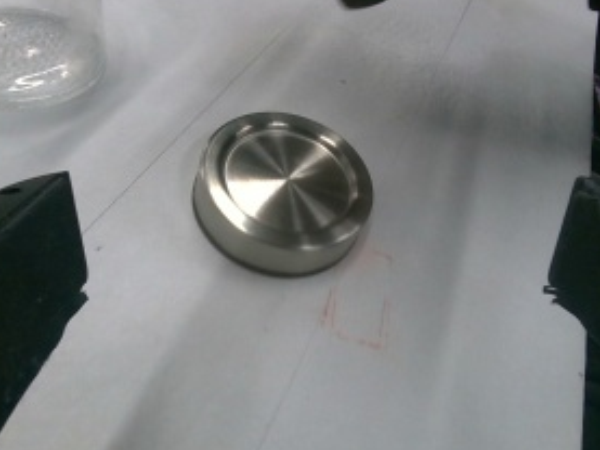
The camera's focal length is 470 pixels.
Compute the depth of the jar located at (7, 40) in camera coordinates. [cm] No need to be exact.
20
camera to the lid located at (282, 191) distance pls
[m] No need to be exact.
0.19
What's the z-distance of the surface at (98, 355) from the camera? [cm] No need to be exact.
15
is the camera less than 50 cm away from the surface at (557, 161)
yes
